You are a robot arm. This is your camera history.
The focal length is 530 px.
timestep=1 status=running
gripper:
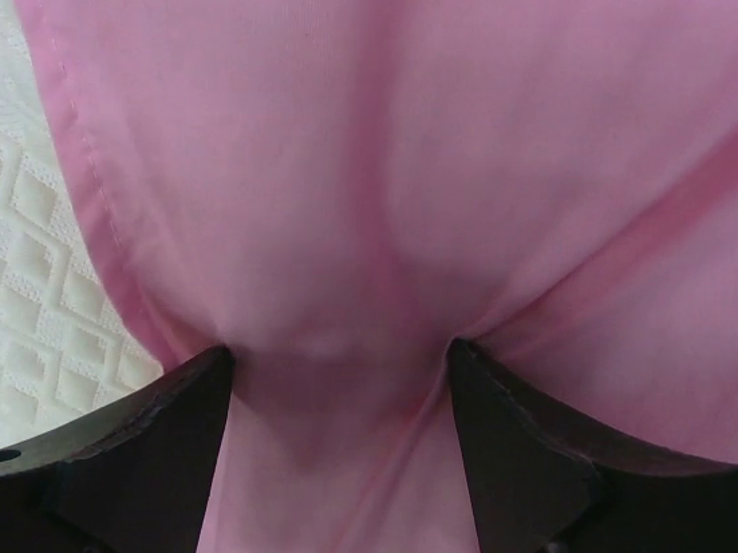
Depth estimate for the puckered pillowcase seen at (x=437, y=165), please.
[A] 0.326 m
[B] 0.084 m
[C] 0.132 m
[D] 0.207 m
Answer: [C] 0.132 m
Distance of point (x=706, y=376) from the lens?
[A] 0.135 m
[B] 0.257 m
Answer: [A] 0.135 m
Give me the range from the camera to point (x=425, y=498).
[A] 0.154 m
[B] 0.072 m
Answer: [A] 0.154 m
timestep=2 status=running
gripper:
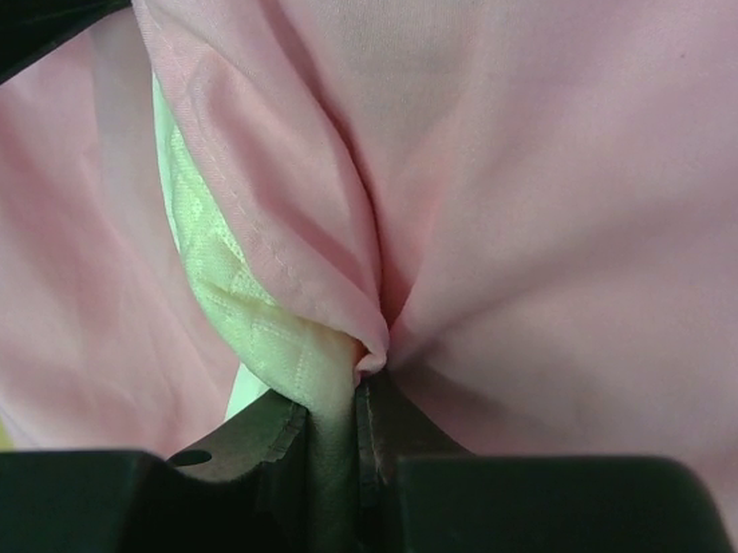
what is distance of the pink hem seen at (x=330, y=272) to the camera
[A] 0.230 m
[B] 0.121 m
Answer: [B] 0.121 m
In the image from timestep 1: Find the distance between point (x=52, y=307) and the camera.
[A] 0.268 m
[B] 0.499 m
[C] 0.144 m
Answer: [C] 0.144 m
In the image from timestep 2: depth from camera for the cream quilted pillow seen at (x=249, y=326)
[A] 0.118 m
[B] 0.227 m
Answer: [A] 0.118 m
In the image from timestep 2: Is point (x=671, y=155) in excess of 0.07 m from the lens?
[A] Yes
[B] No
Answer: [A] Yes
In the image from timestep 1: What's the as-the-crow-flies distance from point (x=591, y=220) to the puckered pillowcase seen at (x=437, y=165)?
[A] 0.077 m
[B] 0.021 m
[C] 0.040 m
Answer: [C] 0.040 m
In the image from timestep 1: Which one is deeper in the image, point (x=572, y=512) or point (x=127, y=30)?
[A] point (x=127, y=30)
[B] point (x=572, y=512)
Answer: [A] point (x=127, y=30)
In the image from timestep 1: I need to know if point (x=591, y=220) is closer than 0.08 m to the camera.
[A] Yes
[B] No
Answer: [B] No
